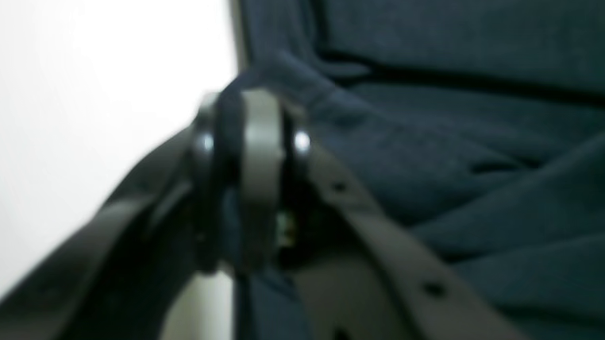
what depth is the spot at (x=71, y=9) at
About 16.4 centimeters
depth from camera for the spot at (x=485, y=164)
About 16.7 centimeters
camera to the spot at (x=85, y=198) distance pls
About 16.2 centimeters
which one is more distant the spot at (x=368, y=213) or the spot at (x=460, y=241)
The spot at (x=460, y=241)
